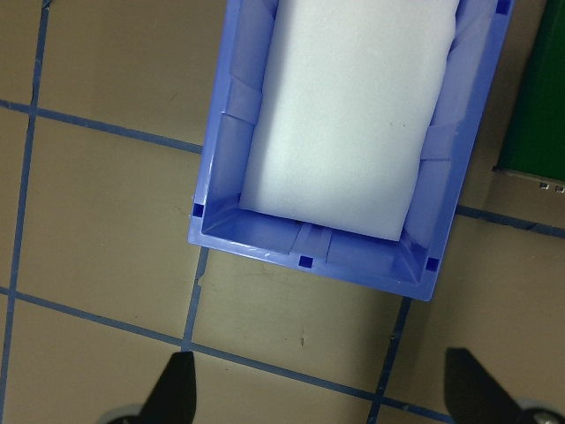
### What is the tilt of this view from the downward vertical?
12°

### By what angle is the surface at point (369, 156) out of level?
1°

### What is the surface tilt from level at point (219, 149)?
86°

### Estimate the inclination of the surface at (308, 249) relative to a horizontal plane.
87°

